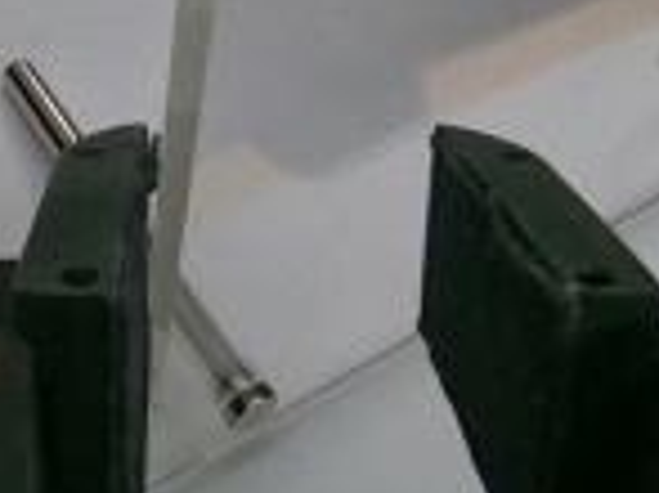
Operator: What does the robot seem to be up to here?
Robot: It seems to be reaching toward a shiny metal pin, perhaps to pick it up.
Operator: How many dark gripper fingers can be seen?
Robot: Two fingers
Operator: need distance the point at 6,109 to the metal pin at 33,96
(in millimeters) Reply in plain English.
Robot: The estimated distance from the metal pin at 33,96 to the point at 6,109 is 5 mm.
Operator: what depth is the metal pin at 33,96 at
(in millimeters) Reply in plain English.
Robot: The distance between the lens and the metal pin at 33,96 is 154 mm.
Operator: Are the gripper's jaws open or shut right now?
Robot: The gripper is open, with a wide gap between its jaws.
